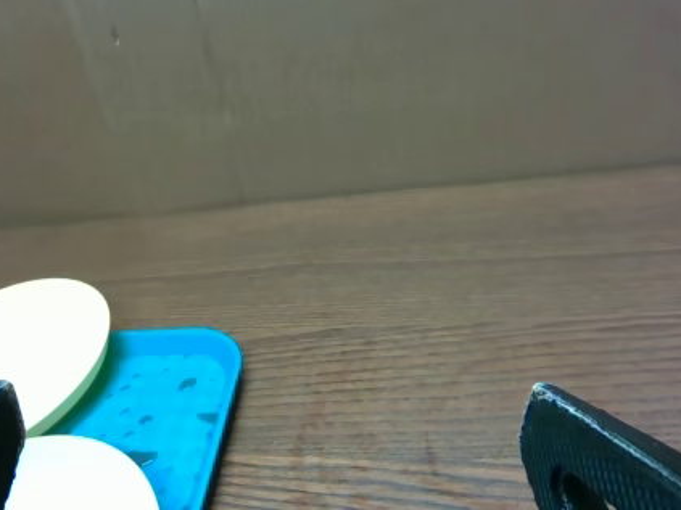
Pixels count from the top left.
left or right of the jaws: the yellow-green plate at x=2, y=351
Left
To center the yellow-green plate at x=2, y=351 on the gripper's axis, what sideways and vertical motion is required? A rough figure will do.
Left by 226 millimeters; down by 212 millimeters
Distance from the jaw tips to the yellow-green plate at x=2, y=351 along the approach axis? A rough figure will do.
277 millimeters
